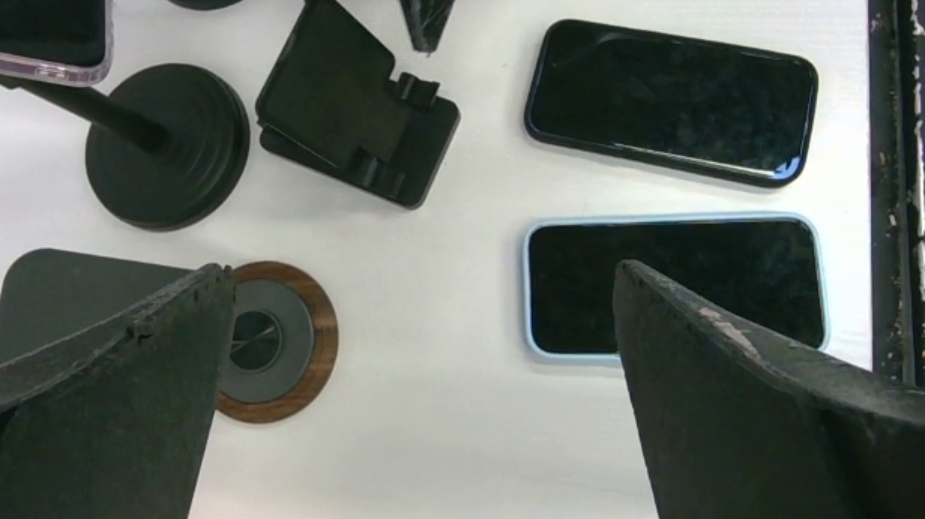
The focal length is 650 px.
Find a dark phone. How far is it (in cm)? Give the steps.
Pixel: (671, 98)
Edge pixels: (533, 75), (811, 127)
Apparent size = sqrt((811 - 533)^2 + (127 - 75)^2) = 283 px
Actual size ≈ 15.1 cm
Depth = focal length * actual size / apparent size = 650 * 15.1 / 283 = 34.7 cm
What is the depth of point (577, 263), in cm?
35.1
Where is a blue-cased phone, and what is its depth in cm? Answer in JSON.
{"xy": [685, 261], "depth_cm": 33.9}
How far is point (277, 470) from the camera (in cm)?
36.9
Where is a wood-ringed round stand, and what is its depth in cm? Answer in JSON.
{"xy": [263, 338], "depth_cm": 37.5}
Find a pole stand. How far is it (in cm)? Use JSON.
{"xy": [167, 143], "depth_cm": 41.3}
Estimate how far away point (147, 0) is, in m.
0.460
